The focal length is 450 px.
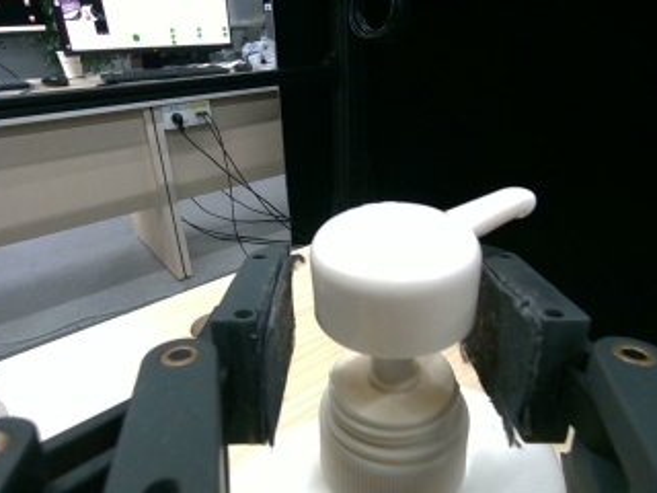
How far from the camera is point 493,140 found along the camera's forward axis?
1.12 m

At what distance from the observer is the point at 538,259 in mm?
1128

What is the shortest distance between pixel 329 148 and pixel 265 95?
0.47 metres

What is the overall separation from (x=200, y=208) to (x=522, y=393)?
2.10 metres

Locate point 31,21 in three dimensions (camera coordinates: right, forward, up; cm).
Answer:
(-101.8, 155.3, 77.3)

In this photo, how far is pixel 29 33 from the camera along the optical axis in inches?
63.48

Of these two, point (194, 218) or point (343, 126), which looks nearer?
point (343, 126)

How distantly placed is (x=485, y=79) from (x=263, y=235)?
126.6 centimetres

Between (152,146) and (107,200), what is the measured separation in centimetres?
24.1

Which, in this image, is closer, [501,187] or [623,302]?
[623,302]

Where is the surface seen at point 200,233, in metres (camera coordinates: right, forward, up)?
(-0.609, 2.143, 0.064)

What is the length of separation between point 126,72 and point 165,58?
200 millimetres

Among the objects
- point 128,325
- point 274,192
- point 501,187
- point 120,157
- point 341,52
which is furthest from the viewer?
point 274,192

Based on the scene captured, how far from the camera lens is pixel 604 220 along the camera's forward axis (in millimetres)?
968

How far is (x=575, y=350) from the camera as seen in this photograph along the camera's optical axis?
0.246 ft

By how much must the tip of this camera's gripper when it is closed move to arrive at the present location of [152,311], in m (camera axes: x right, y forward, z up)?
(-0.212, 0.396, -0.066)

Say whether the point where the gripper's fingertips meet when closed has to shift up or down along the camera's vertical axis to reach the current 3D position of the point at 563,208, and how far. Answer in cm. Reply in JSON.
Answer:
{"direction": "up", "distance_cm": 9.8}

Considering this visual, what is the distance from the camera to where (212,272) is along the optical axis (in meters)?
1.84

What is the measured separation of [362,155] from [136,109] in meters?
0.77

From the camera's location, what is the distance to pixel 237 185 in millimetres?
1849

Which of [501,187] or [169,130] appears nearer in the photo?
[501,187]

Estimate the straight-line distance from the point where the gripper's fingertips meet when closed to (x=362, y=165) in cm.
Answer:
136.4

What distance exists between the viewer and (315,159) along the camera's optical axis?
4.824 ft

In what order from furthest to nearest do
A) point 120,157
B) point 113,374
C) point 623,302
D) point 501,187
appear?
point 120,157 > point 501,187 > point 623,302 > point 113,374

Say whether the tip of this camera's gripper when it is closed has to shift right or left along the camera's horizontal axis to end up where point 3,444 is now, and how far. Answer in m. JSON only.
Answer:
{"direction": "left", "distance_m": 0.052}

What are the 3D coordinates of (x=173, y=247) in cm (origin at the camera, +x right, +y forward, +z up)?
(-60.2, 175.3, -0.4)

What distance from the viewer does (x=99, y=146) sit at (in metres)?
1.48
